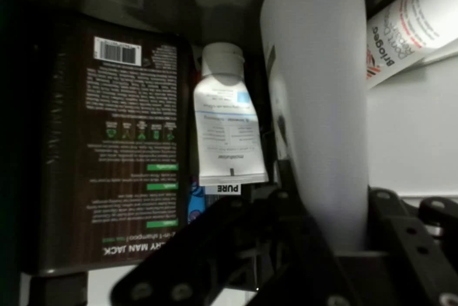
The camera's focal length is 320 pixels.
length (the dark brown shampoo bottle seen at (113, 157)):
13.3 centimetres.
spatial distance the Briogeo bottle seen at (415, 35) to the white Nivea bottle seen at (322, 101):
7.0 centimetres.
